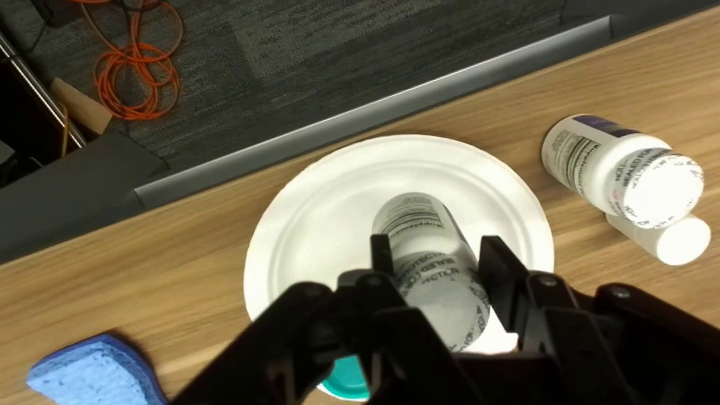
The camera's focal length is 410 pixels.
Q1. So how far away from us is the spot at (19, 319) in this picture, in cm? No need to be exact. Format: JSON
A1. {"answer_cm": 30}

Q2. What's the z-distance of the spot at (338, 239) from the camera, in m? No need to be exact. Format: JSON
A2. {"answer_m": 0.29}

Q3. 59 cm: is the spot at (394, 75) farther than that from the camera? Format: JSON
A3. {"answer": true}

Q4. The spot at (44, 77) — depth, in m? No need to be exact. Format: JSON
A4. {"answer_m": 1.23}

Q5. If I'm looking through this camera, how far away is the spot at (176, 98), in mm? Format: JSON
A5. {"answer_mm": 1279}

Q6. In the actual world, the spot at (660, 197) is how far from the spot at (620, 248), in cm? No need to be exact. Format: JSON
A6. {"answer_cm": 13}

